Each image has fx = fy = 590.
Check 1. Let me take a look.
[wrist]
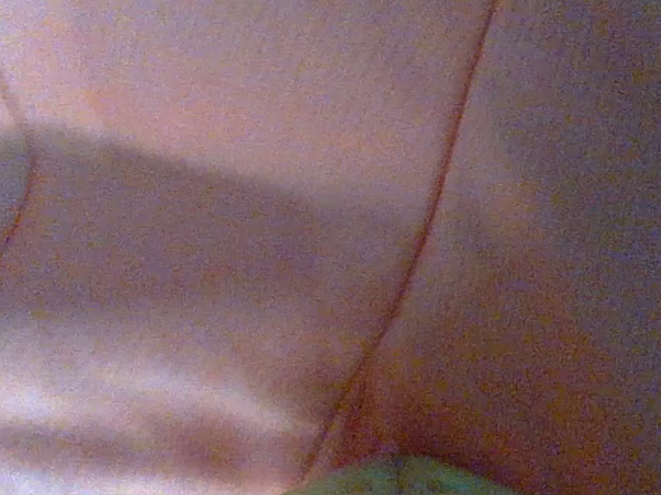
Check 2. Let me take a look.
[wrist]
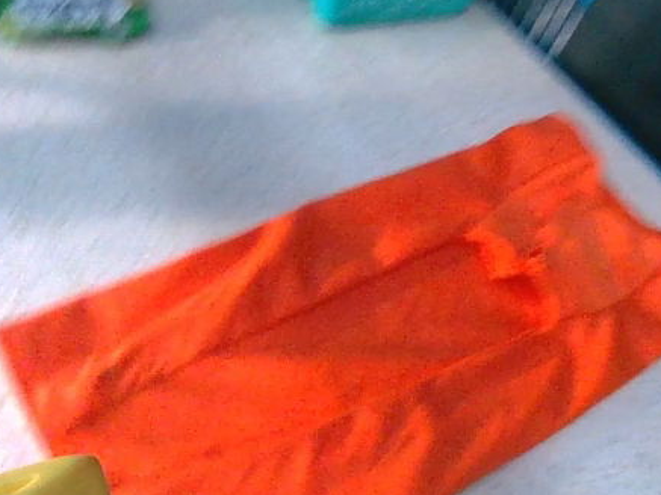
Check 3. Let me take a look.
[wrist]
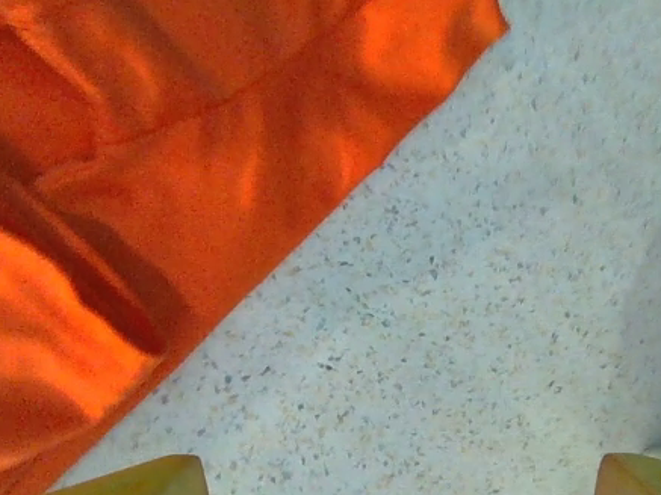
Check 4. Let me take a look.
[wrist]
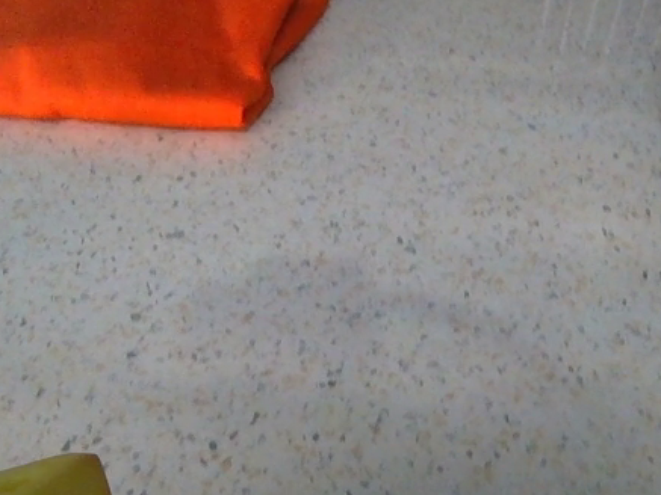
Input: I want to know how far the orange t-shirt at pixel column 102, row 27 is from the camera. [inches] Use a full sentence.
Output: Along the camera's viewing axis, the orange t-shirt at pixel column 102, row 27 is 13.2 inches out.
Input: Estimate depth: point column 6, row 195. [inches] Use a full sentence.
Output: The photo places point column 6, row 195 at a depth of 11.5 inches.
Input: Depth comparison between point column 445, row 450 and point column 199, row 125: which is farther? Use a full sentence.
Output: Of point column 445, row 450 and point column 199, row 125, the one farther from the camera is point column 199, row 125.
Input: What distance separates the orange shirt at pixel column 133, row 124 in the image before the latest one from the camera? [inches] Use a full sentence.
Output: The orange shirt at pixel column 133, row 124 in the image before the latest one lies at roughly 8.8 inches from the camera.
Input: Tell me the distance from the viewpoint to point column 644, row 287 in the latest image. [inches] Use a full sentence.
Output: The distance between the lens and point column 644, row 287 in the latest image is 8.6 inches.
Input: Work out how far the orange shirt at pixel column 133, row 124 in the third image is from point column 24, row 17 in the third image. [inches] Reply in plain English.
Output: Straight-line distance, the orange shirt at pixel column 133, row 124 in the third image to point column 24, row 17 in the third image: 1.8 inches.
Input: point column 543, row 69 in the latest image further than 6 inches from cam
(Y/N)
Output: Y
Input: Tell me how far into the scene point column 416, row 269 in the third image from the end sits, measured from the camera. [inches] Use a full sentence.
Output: Point column 416, row 269 in the third image from the end is at a depth of 19.5 inches.
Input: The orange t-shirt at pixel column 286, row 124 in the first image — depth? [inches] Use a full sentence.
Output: The distance from the camera to the orange t-shirt at pixel column 286, row 124 in the first image is 3.6 inches.
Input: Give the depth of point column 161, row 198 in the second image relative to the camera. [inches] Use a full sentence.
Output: From where the picture was taken, point column 161, row 198 in the second image is about 19.7 inches away.
